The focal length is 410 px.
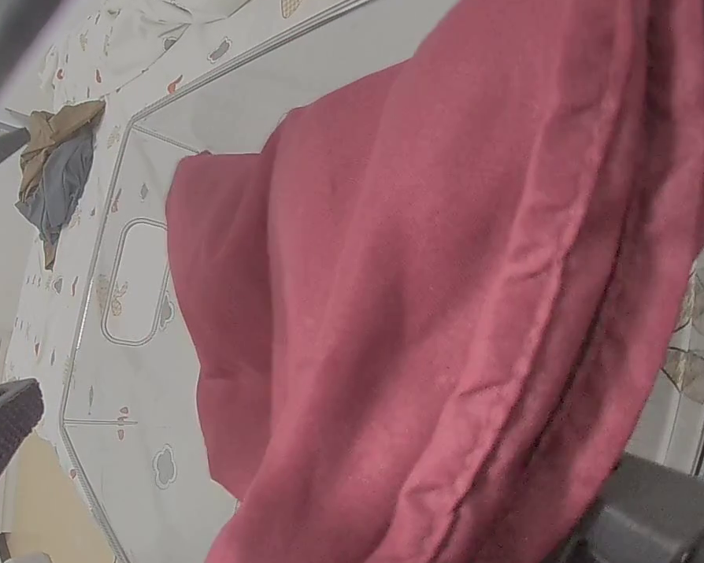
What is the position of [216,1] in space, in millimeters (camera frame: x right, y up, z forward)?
(-161, 366, 433)

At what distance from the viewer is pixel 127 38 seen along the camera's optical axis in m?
0.639

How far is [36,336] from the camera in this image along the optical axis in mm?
954

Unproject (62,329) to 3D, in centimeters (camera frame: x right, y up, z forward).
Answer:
(-63.2, -13.9, 77.6)

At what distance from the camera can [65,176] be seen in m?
0.823

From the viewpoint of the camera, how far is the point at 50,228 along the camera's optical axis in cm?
89.5

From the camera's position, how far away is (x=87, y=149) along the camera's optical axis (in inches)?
33.55

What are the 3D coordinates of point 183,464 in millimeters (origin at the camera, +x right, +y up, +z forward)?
(-155, -189, 378)

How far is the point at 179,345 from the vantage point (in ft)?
1.421

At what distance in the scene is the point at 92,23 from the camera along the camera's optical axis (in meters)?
0.922

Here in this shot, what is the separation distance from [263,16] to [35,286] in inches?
47.24

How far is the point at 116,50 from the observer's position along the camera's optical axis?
0.703 metres

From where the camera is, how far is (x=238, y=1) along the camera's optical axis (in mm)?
434
